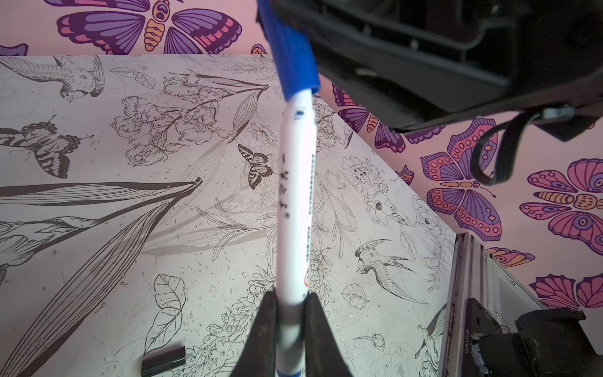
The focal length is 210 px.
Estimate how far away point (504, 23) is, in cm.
6.3
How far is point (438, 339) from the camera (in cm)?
34.7
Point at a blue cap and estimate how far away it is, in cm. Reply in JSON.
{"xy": [290, 55], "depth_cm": 7.1}
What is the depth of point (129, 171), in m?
0.276
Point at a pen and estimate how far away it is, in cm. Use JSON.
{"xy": [295, 202], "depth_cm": 7.5}
